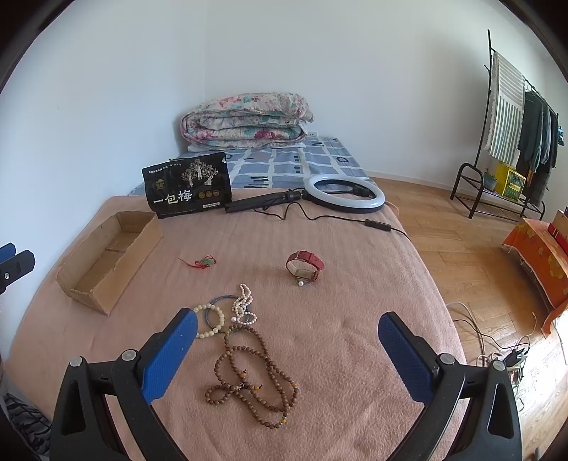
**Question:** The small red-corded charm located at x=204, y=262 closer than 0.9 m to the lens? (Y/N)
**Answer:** Y.

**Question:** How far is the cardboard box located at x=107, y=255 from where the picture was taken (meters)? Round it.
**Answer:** Roughly 0.40 m from the viewpoint.

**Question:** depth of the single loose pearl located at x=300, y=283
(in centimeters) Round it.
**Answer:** Around 37 cm.

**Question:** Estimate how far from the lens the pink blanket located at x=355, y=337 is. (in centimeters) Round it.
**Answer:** Roughly 29 cm.

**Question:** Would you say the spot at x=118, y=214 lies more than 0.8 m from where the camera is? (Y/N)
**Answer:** N.

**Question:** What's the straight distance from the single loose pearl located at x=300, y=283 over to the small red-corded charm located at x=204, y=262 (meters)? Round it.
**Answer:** Approximately 0.19 m.

